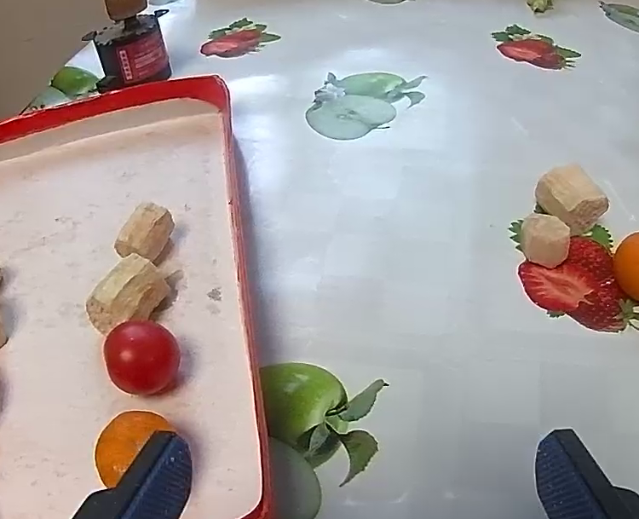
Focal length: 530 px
[request] Depth estimate for the small dark bottle near <130, 47>, please.
1: 38.1 centimeters
2: 66.8 centimeters
[reply] 1: 38.1 centimeters
[request] Depth estimate for the spot at <476, 257>, please.
1: 25.2 centimeters
2: 13.4 centimeters
[reply] 1: 25.2 centimeters
[request] Depth estimate for the spot at <320, 439>, please.
1: 19.8 centimeters
2: 43.5 centimeters
[reply] 1: 19.8 centimeters
[request] Depth estimate for the red tray near <244, 284>, please.
1: 21.9 centimeters
2: 13.6 centimeters
[reply] 1: 21.9 centimeters
[request] Depth estimate for the spot at <548, 458>, please.
1: 10.6 centimeters
2: 6.7 centimeters
3: 4.3 centimeters
4: 2.7 centimeters
[reply] 1: 10.6 centimeters
[request] Depth estimate for the spot at <504, 147>, please.
1: 31.0 centimeters
2: 57.9 centimeters
[reply] 1: 31.0 centimeters
[request] Depth of the spot at <605, 504> from the viewer?
1: 12.0 centimeters
2: 7.8 centimeters
[reply] 2: 7.8 centimeters
[request] how far away is the red tray near <244, 284> from the small dark bottle near <130, 47>
1: 27.3 centimeters
2: 54.6 centimeters
3: 13.6 centimeters
4: 109.5 centimeters
[reply] 1: 27.3 centimeters
